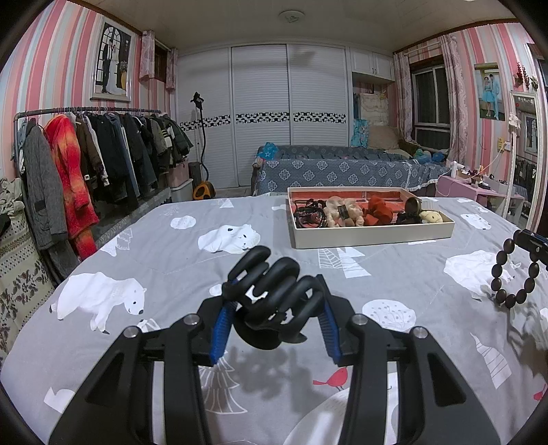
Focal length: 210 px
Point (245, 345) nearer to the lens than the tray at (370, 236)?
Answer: Yes.
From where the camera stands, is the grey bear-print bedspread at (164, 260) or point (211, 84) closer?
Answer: That's the grey bear-print bedspread at (164, 260).
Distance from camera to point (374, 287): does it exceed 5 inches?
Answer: Yes.
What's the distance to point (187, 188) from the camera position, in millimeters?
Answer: It's 2854 millimeters away.
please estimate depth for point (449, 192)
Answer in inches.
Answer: About 54.4 inches.
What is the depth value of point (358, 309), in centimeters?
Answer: I'd say 20.2 centimeters.
